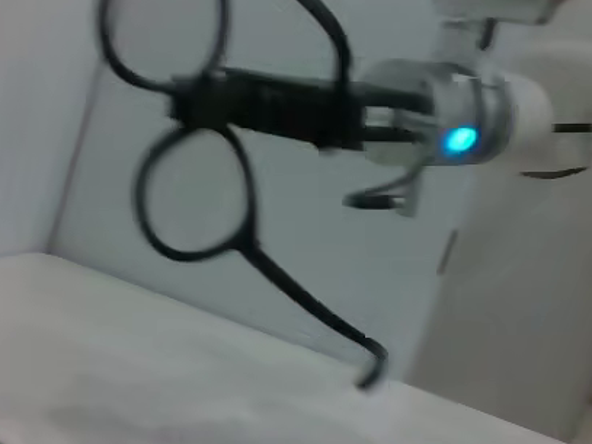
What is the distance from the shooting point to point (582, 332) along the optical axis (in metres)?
1.759

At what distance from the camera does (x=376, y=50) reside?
0.839 m

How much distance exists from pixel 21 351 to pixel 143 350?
0.109m

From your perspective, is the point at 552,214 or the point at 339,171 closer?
the point at 339,171

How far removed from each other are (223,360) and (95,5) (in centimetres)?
36.4

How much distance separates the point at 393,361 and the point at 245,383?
19.7 centimetres

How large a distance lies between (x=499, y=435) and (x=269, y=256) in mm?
266

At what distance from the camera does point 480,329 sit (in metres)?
1.774

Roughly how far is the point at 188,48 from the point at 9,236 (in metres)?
0.254

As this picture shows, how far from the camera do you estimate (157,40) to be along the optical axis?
0.894 meters

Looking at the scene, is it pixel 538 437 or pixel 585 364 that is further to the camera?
pixel 585 364

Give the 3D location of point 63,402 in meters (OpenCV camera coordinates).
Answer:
(-0.146, 0.114, 0.553)

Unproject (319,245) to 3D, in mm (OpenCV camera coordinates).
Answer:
(22, 22, 851)

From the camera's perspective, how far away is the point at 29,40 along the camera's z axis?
2.491 feet

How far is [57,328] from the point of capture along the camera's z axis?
0.686 meters

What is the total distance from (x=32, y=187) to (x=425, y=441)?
0.437 m

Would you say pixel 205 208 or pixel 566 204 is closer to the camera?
pixel 205 208

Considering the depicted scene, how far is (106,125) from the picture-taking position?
0.906 m

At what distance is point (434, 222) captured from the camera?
2.716 ft

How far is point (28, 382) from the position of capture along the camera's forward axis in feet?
1.868

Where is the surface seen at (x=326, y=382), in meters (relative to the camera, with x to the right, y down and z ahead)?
(0.026, 0.139, 0.769)
